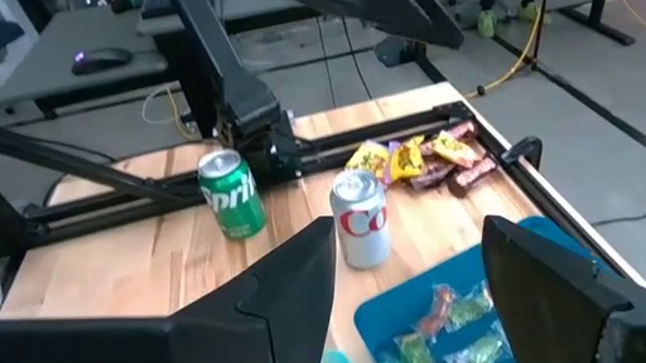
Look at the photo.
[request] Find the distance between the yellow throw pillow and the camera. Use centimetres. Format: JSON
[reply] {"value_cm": null}
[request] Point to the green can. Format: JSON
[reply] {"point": [232, 193]}
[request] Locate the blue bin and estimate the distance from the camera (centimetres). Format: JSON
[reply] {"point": [462, 334], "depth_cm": 43.8}
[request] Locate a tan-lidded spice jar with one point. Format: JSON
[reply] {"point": null}
